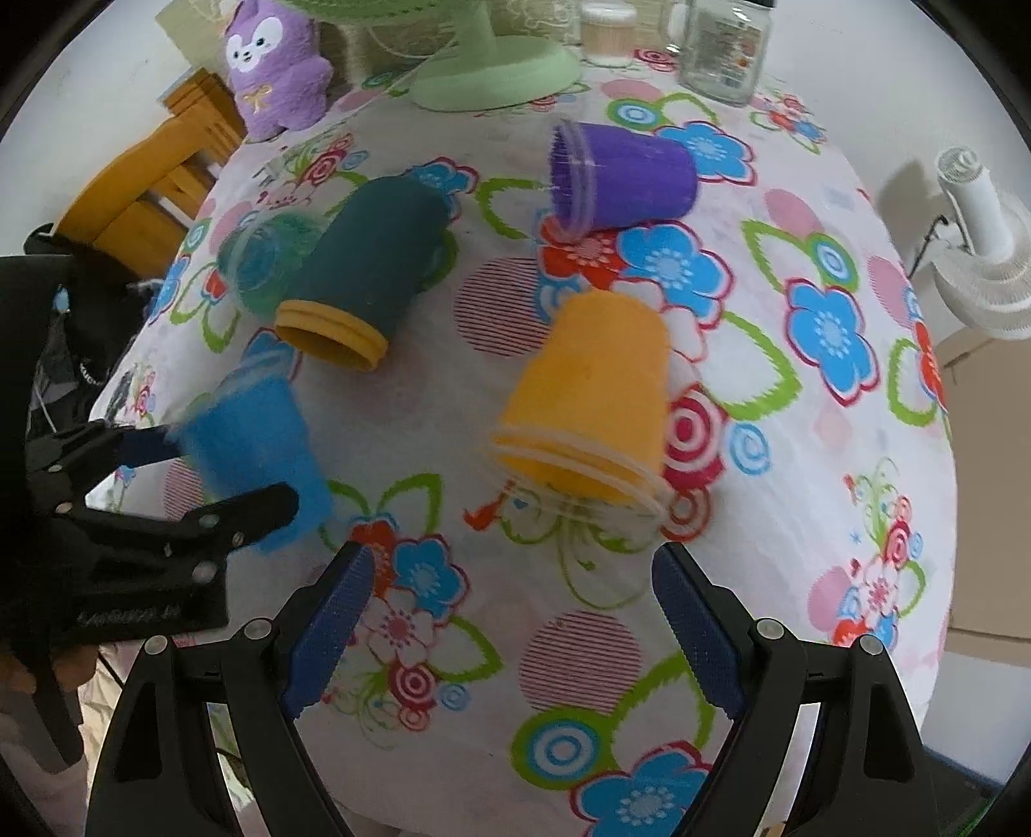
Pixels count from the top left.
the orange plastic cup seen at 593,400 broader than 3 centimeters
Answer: yes
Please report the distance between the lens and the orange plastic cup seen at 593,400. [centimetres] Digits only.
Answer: 12.6
